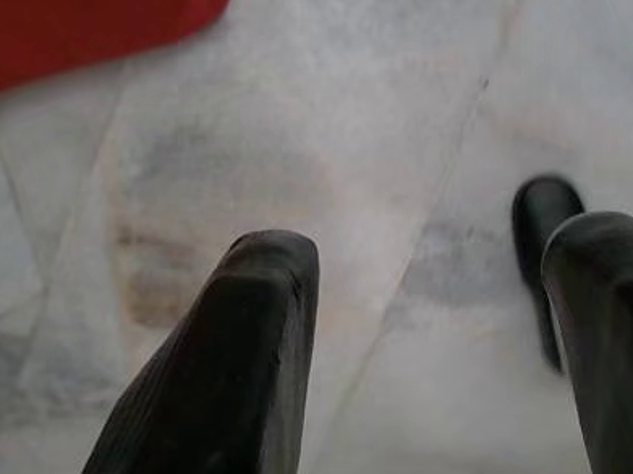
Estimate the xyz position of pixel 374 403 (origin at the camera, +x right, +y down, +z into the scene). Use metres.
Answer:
(0.058, 0.162, 0.641)

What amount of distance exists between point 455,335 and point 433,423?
9.0 centimetres

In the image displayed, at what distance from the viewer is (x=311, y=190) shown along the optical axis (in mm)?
620

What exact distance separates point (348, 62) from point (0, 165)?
1.160ft

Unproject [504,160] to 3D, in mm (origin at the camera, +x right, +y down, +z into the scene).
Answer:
(172, -70, 586)

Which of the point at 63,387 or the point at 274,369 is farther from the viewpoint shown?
the point at 63,387

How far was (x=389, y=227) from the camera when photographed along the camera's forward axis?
24.12 inches

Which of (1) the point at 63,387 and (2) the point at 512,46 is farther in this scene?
(1) the point at 63,387

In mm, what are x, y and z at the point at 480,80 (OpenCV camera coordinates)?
(148, -143, 579)

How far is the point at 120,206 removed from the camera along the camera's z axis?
65.5cm

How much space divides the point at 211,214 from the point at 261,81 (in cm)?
13.4

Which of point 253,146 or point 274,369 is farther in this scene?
point 253,146

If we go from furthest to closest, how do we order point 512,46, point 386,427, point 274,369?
point 386,427 > point 512,46 > point 274,369

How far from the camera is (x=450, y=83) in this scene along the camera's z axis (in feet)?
1.915

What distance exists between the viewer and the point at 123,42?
59.1 cm

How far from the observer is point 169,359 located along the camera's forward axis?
0.067 meters

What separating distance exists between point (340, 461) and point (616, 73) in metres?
0.452

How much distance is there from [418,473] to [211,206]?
0.329 meters

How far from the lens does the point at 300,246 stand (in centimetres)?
9.5

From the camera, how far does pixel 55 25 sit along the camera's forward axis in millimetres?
552

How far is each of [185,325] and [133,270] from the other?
2.014 feet

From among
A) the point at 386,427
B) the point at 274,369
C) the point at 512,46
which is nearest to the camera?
the point at 274,369

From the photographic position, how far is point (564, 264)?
0.092 metres
